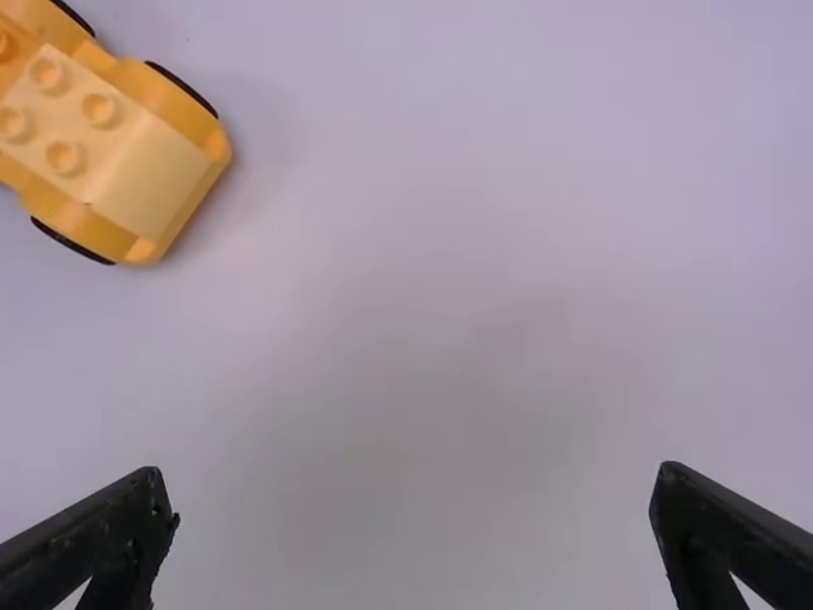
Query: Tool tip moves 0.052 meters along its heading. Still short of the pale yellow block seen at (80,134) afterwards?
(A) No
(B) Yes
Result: (B)
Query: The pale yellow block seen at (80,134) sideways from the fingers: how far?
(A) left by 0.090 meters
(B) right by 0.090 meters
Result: (A)
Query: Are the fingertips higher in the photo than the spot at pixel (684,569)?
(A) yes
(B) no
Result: (A)
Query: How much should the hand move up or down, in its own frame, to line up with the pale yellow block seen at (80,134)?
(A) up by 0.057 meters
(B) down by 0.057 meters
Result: (A)
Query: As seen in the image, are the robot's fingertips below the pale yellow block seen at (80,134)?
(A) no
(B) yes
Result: (B)
